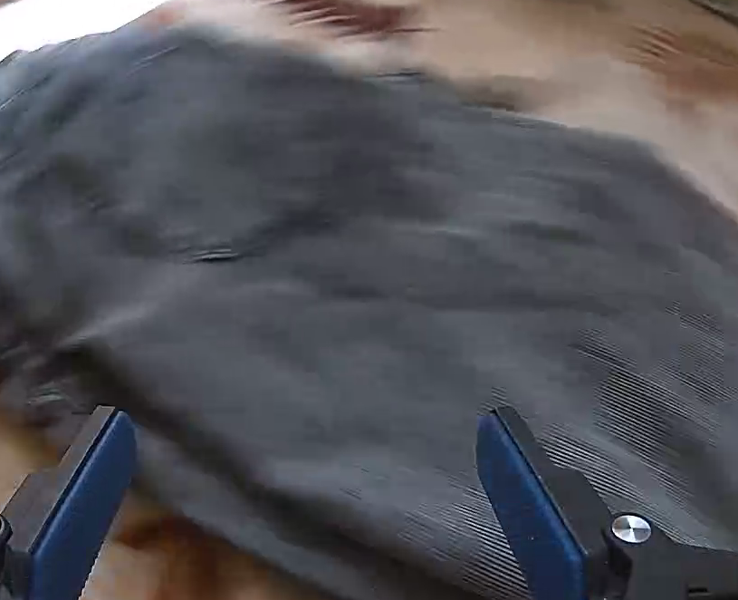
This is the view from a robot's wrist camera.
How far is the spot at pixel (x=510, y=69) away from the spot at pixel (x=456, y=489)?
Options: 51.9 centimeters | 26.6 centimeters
26.6 centimeters

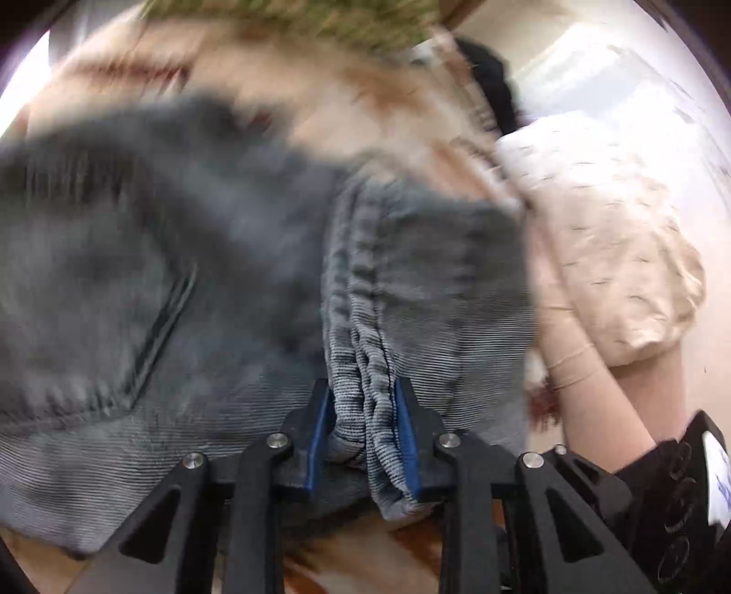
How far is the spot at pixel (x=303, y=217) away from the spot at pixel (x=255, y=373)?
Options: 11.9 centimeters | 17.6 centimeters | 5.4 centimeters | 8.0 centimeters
8.0 centimeters

